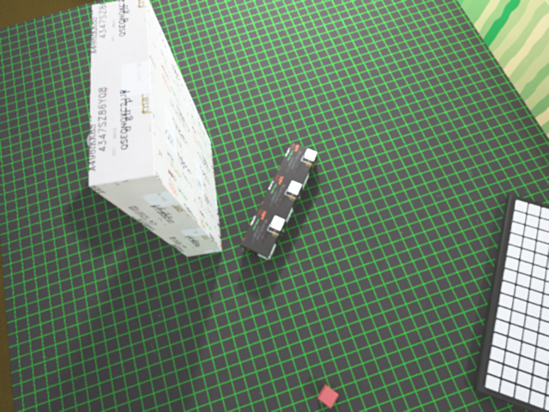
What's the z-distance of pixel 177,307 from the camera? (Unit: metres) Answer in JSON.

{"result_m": 0.568}

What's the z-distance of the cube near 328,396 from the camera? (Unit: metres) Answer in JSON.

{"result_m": 0.500}

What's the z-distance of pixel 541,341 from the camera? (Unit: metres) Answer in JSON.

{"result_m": 0.512}

